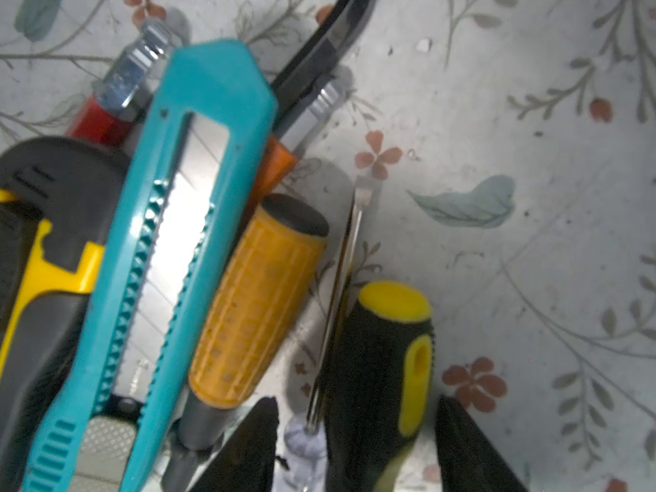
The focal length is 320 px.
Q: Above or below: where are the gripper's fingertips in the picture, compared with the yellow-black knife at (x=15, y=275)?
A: The gripper's fingertips appear below the yellow-black knife at (x=15, y=275) in the picture.
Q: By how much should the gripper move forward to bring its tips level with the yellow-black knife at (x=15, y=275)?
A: The forward offset of the yellow-black knife at (x=15, y=275) from the gripper's fingertips along the tool axis is 1.0 centimetres.
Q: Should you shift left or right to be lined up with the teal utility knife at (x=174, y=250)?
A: The side of the gripper that the teal utility knife at (x=174, y=250) is on is the left.
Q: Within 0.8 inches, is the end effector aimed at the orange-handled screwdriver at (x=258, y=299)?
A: No
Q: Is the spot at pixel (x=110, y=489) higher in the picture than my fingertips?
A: No.
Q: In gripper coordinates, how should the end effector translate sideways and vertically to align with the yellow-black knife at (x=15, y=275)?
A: The in-plane displacement from the gripper axis to the yellow-black knife at (x=15, y=275) amounts to 8.9 centimetres left and 4.0 centimetres up.
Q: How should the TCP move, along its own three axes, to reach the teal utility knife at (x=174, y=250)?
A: In the end effector's frame, the offset from the fingertips to the teal utility knife at (x=174, y=250) is 4.7 centimetres left, 4.6 centimetres up and 1.2 centimetres forward.
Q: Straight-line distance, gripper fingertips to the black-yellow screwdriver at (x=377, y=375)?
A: Distance from the claw tips to the black-yellow screwdriver at (x=377, y=375) is estimated at 2.8 centimetres.
